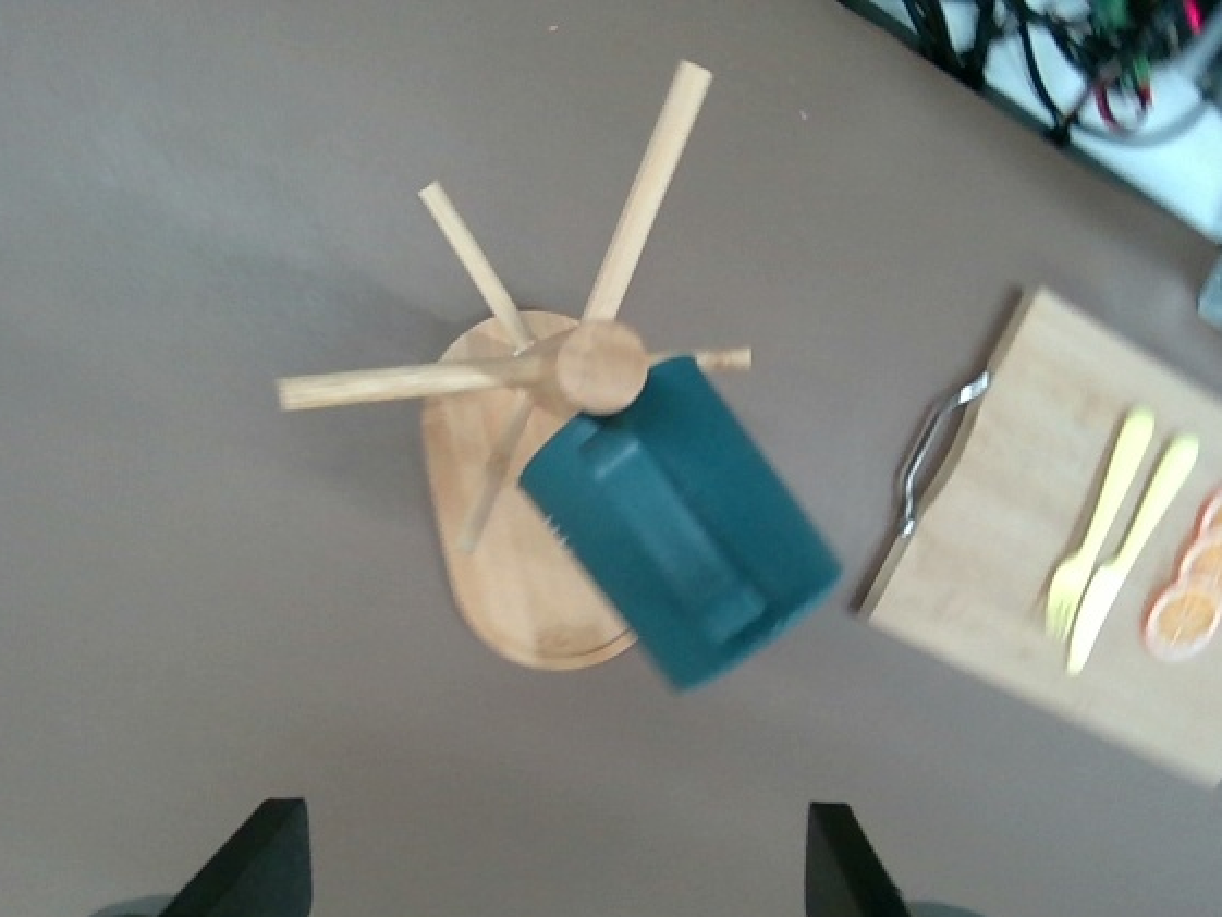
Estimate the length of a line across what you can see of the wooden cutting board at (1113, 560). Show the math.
Actual size: about 24.0 cm
Edge pixels: (1039, 703), (1203, 391)
Apparent size = sqrt((1203 - 1039)^2 + (703 - 391)^2) = 352 px
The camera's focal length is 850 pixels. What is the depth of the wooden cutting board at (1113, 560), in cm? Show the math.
Distance from the camera = focal length * actual size / apparent size = 850 * 24.0 / 352 = 58.0 cm
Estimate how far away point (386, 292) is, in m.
0.482
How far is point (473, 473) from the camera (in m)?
0.498
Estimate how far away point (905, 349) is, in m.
0.542
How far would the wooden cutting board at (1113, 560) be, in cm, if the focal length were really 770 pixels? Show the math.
Distance from the camera = focal length * actual size / apparent size = 770 * 24.0 / 352 = 52.5 cm
